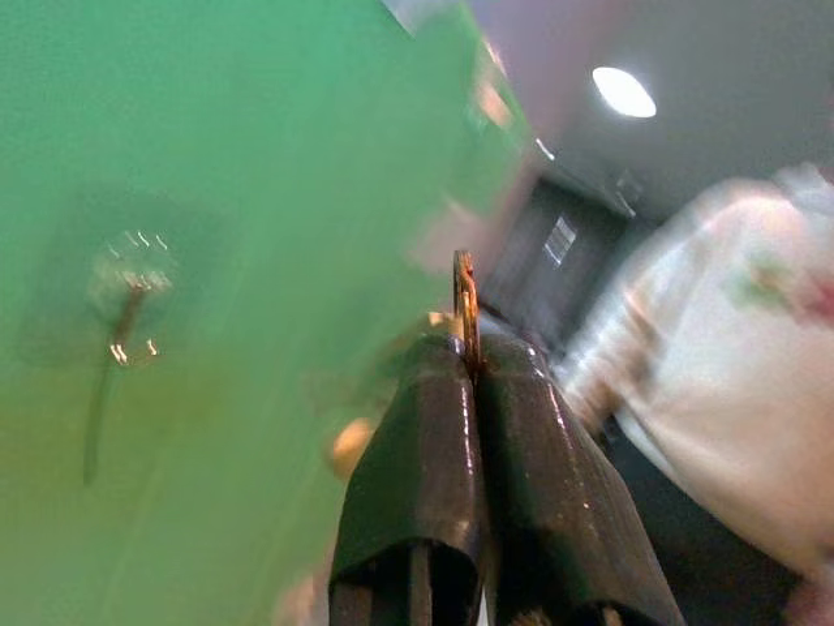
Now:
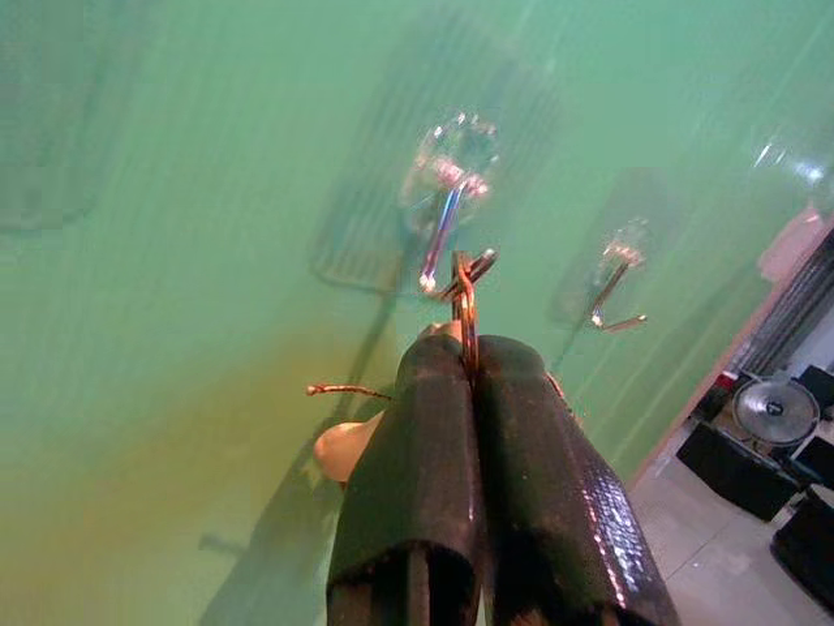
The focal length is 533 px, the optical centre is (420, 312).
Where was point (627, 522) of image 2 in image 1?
on the gripper
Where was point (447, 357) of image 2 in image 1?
on the gripper
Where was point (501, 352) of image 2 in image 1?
on the gripper
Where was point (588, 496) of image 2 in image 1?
on the gripper
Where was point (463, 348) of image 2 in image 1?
on the gripper
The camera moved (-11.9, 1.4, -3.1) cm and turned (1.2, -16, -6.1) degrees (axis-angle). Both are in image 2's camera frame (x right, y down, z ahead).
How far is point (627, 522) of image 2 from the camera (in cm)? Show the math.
Match in image 1: it moves with the camera, so can't triangulate
Depth ≈ 6.0 cm
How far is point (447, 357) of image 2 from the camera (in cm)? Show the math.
Match in image 1: it moves with the camera, so can't triangulate
Depth ≈ 9.2 cm
